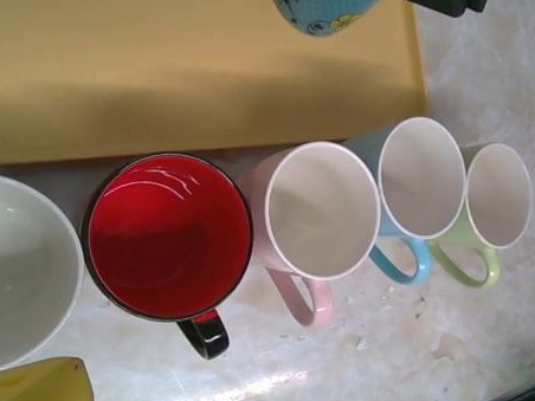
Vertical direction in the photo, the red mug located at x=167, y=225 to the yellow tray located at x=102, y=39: up.
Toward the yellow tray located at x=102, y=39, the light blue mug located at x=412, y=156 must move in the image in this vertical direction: up.
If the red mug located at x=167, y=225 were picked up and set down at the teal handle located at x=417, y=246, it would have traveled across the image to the right.
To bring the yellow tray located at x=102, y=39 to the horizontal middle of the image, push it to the right.
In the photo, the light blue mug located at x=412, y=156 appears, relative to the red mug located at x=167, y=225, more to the right.
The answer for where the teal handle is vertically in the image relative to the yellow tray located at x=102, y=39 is down.
